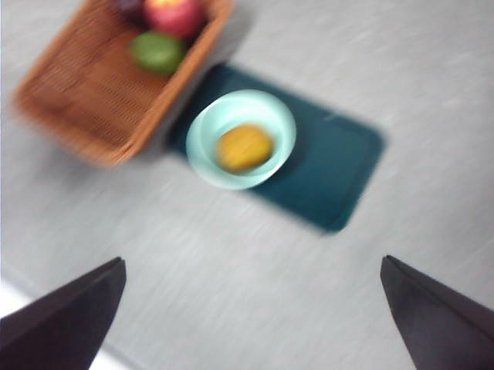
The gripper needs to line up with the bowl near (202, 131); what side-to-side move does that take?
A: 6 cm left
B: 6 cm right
A
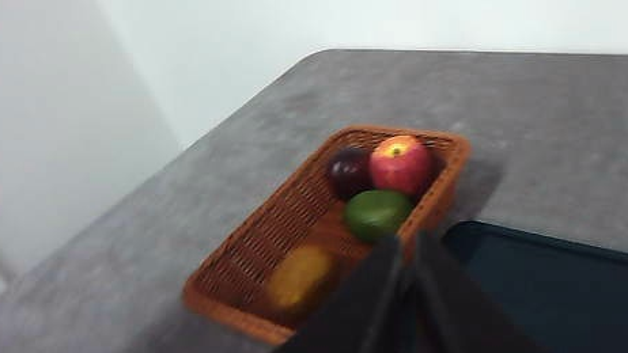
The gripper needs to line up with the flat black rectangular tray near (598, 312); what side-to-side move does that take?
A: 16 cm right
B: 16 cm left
A
